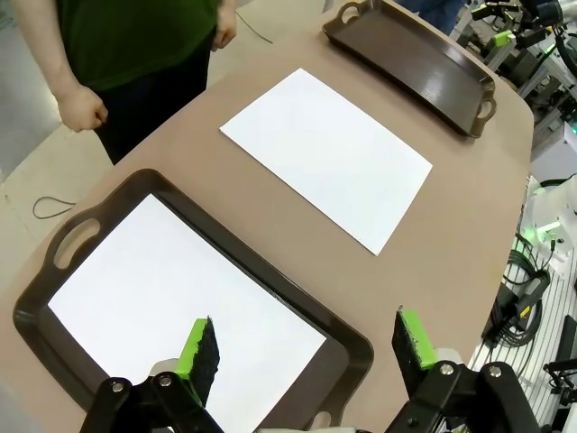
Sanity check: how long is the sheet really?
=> 29.8 centimetres.
